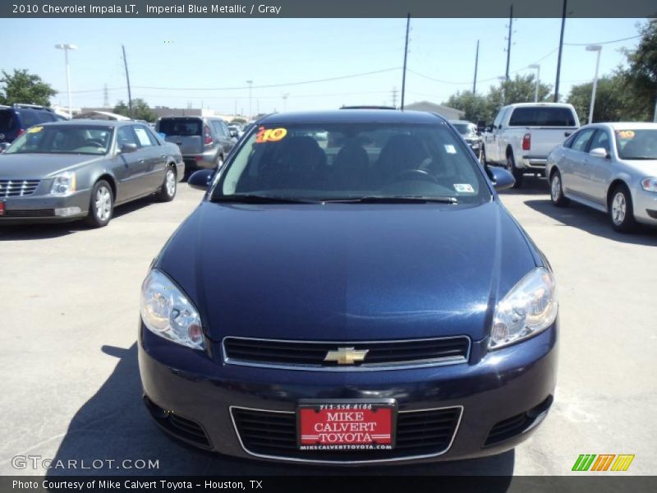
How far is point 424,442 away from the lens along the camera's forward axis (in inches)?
83.4

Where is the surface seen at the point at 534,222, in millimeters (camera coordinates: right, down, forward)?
(3107, -366, 8625)

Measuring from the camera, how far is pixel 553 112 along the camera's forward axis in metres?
13.5

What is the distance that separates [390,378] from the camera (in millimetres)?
2049

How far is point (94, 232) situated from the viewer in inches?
309

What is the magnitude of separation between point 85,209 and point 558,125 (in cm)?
1072

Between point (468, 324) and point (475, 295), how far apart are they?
0.16m

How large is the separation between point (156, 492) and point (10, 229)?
686cm

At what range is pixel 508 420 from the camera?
2.20 m

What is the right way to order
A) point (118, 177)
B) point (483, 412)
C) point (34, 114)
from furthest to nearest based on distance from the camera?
point (34, 114) → point (118, 177) → point (483, 412)

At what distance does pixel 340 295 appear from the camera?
89.0 inches

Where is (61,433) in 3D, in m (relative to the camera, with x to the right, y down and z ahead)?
(-1.35, 0.94, 2.88)

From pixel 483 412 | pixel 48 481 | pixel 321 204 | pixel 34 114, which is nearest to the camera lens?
pixel 483 412

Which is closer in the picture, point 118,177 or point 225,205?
point 225,205

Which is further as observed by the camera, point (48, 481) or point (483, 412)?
point (48, 481)

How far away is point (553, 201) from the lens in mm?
10422

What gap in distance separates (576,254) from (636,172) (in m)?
1.89

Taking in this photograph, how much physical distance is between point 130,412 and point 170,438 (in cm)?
87

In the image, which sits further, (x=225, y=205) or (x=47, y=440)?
(x=225, y=205)

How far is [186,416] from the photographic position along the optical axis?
221 cm

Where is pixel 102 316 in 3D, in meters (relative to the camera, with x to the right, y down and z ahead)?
(-1.81, 0.56, 4.56)

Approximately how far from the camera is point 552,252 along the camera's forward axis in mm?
6656

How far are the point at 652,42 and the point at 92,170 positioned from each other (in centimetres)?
2292
